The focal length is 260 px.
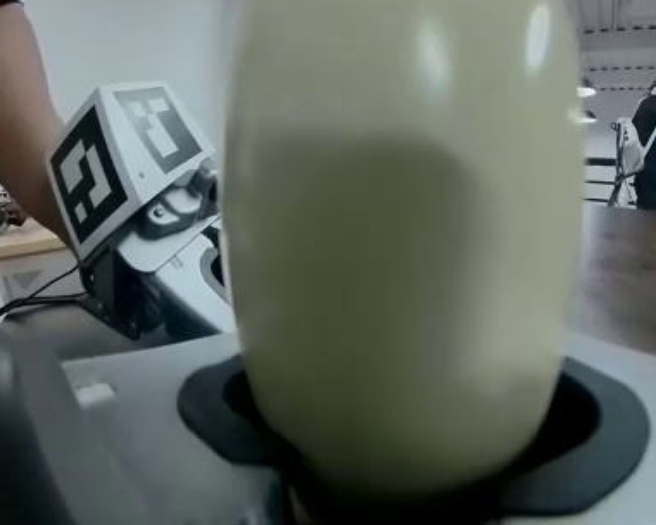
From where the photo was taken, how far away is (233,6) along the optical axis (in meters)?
1.181

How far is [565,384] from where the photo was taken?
5.8cm

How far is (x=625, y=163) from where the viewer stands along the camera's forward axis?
0.843 meters

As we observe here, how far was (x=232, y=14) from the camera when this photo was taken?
120.4 cm

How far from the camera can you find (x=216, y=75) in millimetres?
1330

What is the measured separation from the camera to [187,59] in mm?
1210

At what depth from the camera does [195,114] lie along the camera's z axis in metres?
1.363

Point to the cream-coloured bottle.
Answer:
[397,192]
